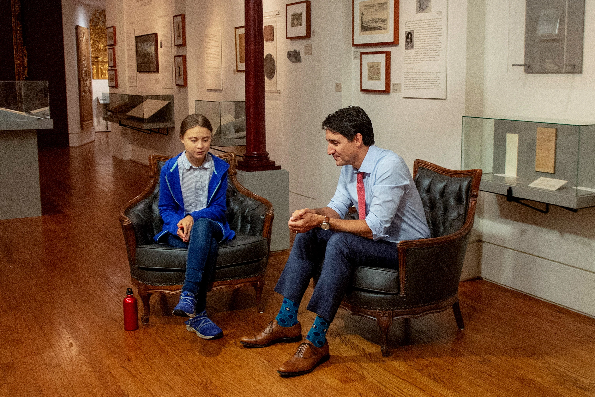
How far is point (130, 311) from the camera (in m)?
3.637
